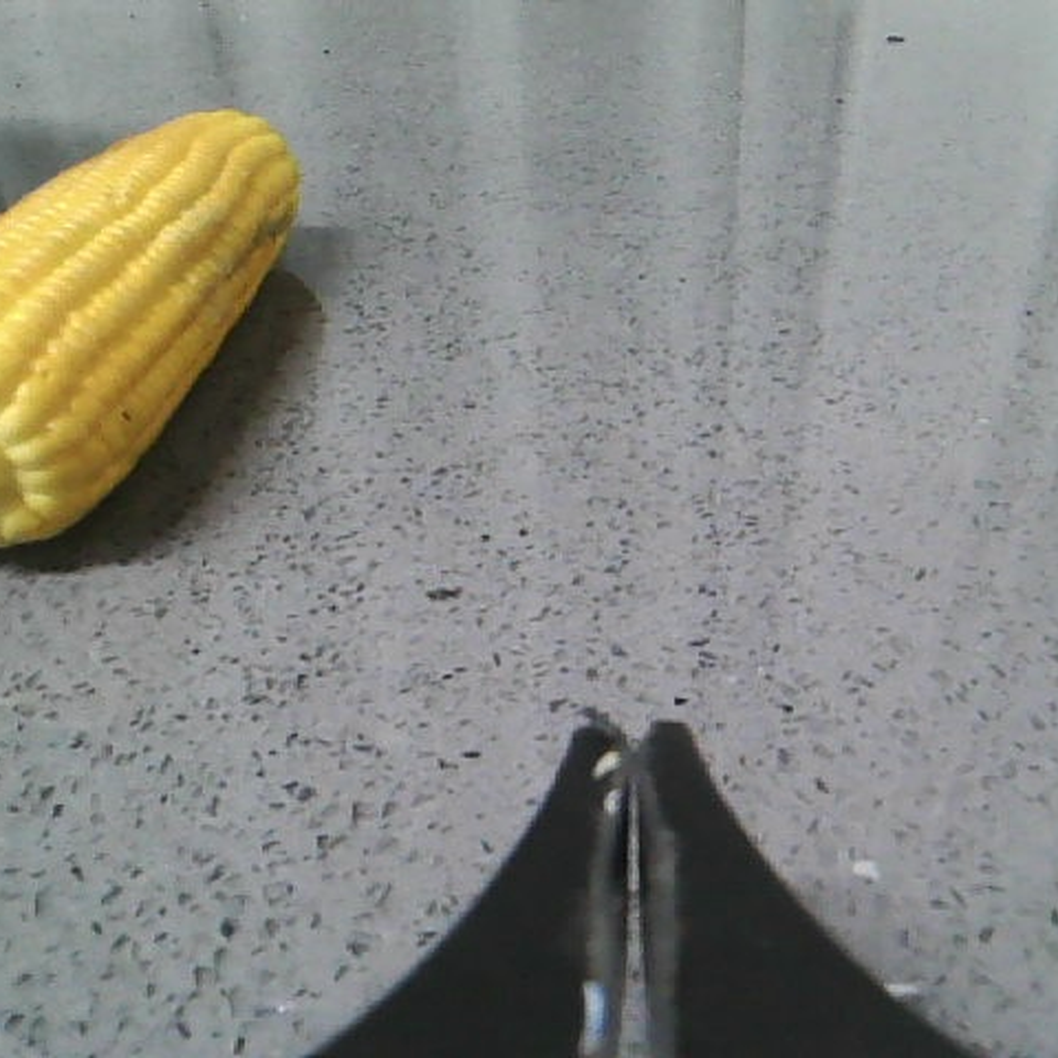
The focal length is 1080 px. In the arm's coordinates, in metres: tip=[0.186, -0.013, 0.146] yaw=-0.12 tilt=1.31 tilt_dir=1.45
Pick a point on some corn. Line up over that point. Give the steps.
Corn: pixel (76, 318)
Where the gripper would land: (641, 992)
Error right in the image ≈ -0.100 m
Error up in the image ≈ 0.107 m
Image right, in the arm's axes = (cos(yaw), sin(yaw)) = (cos(-0.12), sin(-0.12)) = (0.993, -0.120)
Image up, in the arm's axes = (-sin(yaw), cos(yaw)) = (0.120, 0.993)
Move = error right × image right + error up × image up = -0.100 × (0.993, -0.120) + 0.107 × (0.120, 0.993) = (-0.086, 0.118) m
Goal = tip + move = (0.186, -0.013) + (-0.086, 0.118) = (0.100, 0.105) m
Distance to move = √((-0.086)² + 0.118²) = 0.146 m
Already lined up (within 0.02 m)? 0.146 ≥ 0.02, so no
